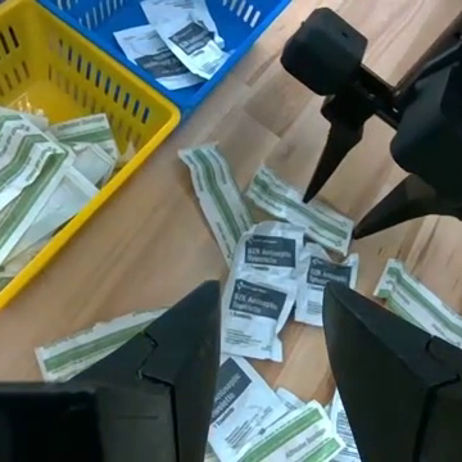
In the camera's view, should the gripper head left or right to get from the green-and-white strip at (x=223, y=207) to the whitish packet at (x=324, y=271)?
Right.

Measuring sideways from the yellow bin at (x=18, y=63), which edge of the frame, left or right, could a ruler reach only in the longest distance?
Right.

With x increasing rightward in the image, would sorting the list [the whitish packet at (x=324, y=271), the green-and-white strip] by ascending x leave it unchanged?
No.

